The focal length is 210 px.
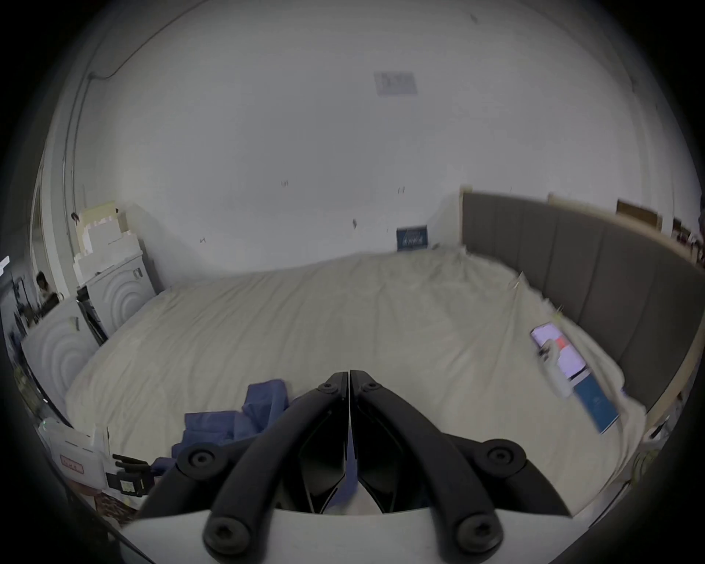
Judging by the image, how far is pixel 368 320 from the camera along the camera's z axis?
57.9 cm

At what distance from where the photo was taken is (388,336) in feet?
1.656

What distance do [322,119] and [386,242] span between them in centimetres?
76.9

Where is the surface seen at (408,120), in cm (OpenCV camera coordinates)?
(29.2, -85.8, 86.4)

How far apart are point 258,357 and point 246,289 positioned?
52.8 centimetres

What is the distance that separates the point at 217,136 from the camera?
0.854 m

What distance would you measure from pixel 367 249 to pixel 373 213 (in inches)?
8.11

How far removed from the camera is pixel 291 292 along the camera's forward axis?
0.815 metres

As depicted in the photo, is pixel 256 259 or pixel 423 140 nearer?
pixel 423 140

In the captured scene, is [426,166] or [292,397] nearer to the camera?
[292,397]

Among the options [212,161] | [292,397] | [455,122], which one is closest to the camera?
[292,397]

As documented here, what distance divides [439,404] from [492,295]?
41.2cm

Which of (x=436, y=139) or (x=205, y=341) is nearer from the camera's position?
(x=205, y=341)

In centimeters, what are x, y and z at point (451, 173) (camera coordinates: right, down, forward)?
(54.6, -60.9, 97.7)

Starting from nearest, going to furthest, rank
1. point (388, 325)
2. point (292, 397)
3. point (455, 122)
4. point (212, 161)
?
point (292, 397), point (388, 325), point (455, 122), point (212, 161)

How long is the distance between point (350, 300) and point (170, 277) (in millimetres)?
1532

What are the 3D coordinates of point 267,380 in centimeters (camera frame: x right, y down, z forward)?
(-19.4, 22.3, 41.7)

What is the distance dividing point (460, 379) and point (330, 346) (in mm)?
311

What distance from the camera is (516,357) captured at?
34.6 cm

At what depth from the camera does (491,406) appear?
276mm

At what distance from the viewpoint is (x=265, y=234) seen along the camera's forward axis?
1120 mm

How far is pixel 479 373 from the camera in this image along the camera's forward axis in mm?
343

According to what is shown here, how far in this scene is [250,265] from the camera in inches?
47.03
